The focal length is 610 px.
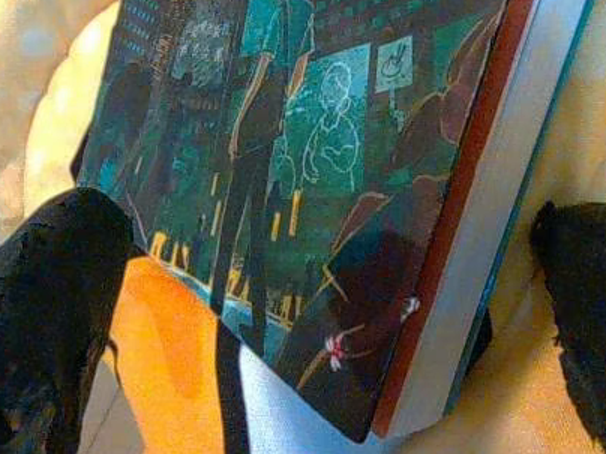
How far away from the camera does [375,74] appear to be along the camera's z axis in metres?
0.097

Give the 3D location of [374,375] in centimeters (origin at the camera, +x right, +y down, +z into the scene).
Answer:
(1.0, 2.2, 9.3)

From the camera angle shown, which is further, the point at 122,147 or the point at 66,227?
the point at 122,147

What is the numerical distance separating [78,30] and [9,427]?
0.162 metres

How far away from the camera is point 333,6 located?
4.19 inches

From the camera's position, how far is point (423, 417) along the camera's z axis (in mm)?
98

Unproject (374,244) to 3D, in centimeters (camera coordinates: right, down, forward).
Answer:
(1.1, 0.3, 9.5)

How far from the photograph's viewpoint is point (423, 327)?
9.0 centimetres

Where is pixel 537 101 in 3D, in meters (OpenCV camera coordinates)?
(0.033, -0.018, 0.085)

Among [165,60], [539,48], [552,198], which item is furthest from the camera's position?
[165,60]

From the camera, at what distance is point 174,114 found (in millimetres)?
152

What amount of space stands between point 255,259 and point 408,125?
44 millimetres

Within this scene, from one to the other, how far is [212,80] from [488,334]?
8.0 cm

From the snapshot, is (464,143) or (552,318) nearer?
(464,143)

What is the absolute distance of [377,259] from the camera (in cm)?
9.4

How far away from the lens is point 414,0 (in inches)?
3.59

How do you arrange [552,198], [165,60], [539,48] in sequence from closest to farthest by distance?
[539,48]
[552,198]
[165,60]

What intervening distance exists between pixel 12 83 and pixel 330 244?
0.156 metres

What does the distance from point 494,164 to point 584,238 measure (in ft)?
0.055

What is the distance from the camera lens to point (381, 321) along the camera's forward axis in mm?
93

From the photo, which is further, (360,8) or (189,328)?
(189,328)

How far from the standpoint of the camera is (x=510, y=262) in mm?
107

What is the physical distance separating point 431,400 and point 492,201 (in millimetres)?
33
